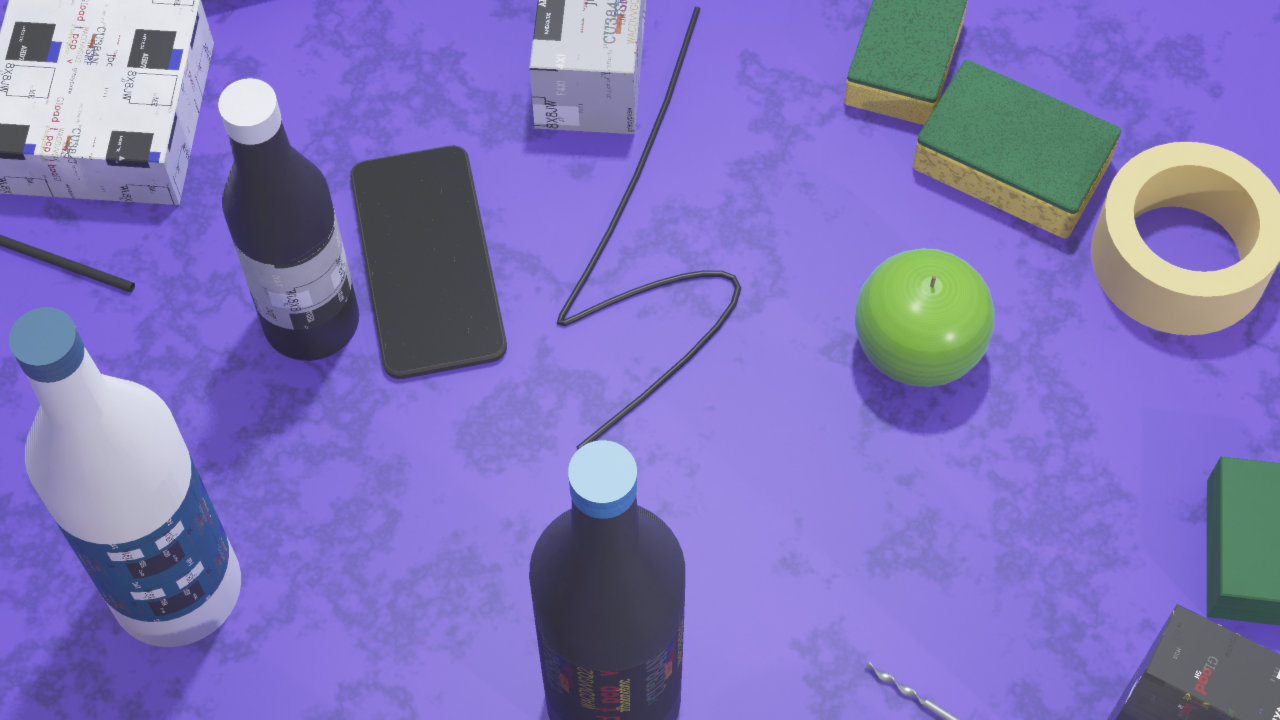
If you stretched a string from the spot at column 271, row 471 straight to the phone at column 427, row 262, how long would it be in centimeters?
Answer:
16
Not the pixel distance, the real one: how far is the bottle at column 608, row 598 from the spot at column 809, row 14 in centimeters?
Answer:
56
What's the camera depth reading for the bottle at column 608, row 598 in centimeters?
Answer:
98
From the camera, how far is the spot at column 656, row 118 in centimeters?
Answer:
137
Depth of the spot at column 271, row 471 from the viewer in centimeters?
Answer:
125
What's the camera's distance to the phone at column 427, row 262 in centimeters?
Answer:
131
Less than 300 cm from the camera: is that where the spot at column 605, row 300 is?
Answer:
yes
